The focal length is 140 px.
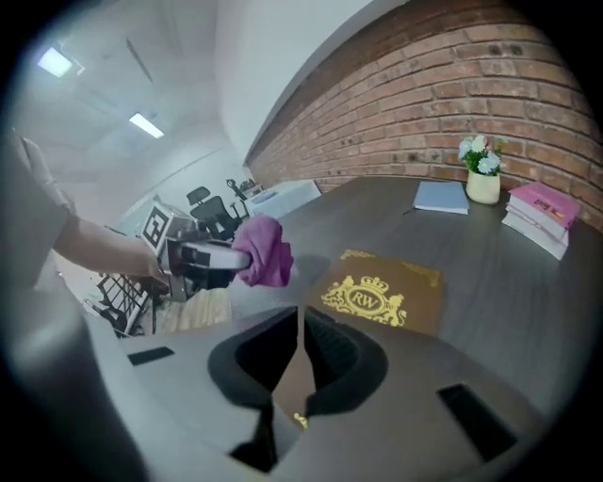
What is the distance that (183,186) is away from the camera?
118.81 inches

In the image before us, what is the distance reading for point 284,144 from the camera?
1297 millimetres

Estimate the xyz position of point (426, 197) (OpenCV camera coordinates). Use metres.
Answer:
(0.371, -0.123, 0.329)

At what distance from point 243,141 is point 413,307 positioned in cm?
277.6

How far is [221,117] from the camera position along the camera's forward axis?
96.17 inches

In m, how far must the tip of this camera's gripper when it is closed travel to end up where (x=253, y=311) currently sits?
0.187

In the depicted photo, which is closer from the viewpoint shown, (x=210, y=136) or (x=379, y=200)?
(x=379, y=200)

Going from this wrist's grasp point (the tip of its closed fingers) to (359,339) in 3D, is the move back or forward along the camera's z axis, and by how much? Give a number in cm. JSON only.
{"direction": "back", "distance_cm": 4.4}

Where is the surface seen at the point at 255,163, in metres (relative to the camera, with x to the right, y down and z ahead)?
(-0.906, -1.530, 2.609)

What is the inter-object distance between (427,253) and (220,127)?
4.544m

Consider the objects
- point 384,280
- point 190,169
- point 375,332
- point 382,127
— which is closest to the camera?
point 375,332

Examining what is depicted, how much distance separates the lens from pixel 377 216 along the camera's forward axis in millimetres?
364

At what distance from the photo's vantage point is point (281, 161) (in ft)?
5.201

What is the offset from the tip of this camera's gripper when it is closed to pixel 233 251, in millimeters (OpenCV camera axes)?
(-86, -35, 78)

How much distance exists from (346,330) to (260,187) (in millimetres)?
3540

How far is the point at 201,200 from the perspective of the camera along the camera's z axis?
5.538 ft

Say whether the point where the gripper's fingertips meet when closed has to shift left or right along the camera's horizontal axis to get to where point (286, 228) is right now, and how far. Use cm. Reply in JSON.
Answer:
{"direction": "left", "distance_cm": 4.3}

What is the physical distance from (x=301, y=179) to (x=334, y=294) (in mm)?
1424

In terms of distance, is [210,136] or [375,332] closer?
[375,332]

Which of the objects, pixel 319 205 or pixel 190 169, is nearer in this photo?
pixel 319 205

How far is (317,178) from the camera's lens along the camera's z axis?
3.755ft

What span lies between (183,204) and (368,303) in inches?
179.23

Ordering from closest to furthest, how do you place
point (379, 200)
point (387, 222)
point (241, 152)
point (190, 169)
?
point (387, 222), point (379, 200), point (241, 152), point (190, 169)

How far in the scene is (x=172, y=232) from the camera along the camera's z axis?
168 mm

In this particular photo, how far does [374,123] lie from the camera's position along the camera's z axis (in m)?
0.501

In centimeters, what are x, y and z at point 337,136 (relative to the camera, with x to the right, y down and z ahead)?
(22.2, -60.9, 72.7)

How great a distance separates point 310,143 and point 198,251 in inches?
43.84
